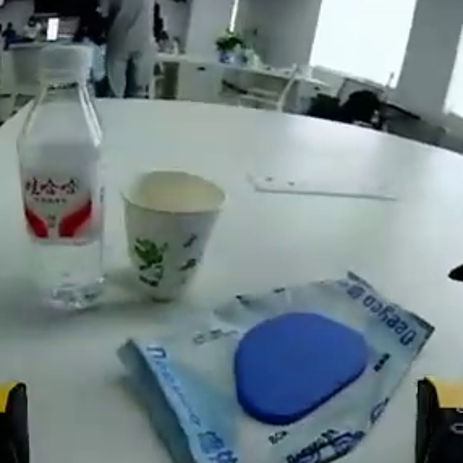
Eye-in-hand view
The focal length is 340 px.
[request] A person stands across from the camera looking straight at it. To that person, is the blue disc @ (298, 360) on the right or left side of the paper cup @ (157, 240)?
[reply] left
[request] To tow the paper cup @ (157, 240) closer to the centre of the photo, which side of it should the rope be tied to, right or left?
[reply] right
